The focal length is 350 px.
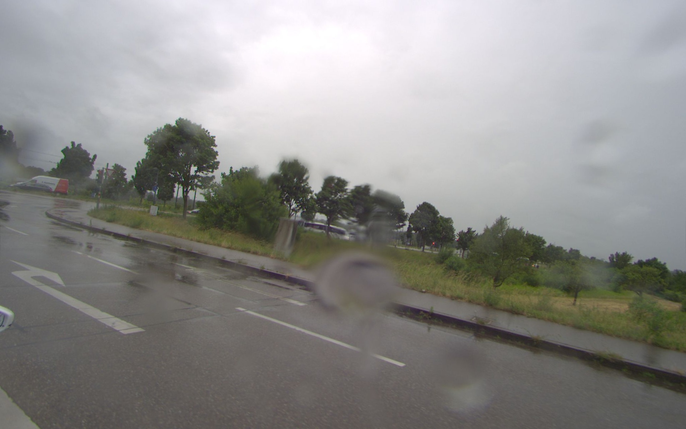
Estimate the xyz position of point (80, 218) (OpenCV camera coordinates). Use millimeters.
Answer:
(-14221, -309, 18962)

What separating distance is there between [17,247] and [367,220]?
57935 millimetres

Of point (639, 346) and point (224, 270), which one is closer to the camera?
point (639, 346)

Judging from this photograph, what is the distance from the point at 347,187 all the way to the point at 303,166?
31.0 ft

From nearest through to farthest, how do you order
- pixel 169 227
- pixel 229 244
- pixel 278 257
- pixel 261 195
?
1. pixel 278 257
2. pixel 229 244
3. pixel 169 227
4. pixel 261 195

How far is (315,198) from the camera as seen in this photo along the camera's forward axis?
54.7m

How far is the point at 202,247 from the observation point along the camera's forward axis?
13336mm

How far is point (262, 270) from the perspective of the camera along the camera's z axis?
10.2m

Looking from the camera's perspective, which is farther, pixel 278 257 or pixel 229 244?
pixel 229 244

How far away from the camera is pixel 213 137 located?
36584mm

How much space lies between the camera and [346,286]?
913 cm

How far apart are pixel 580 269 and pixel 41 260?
5594 centimetres

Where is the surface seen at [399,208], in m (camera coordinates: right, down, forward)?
(10.79, -2.84, 69.00)

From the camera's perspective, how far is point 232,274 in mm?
9429

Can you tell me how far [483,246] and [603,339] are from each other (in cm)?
3036

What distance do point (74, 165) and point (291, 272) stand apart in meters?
65.9

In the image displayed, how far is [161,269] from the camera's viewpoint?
27.8 ft

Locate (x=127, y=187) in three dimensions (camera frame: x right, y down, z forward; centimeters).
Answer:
(-4776, -772, 7771)

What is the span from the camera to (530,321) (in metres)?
8.08

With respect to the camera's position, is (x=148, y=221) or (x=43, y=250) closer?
(x=43, y=250)

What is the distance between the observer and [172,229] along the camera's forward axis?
60.3 ft

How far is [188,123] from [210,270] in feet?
92.3

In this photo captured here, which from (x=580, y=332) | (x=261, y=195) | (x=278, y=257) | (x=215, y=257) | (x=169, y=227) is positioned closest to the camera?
(x=580, y=332)
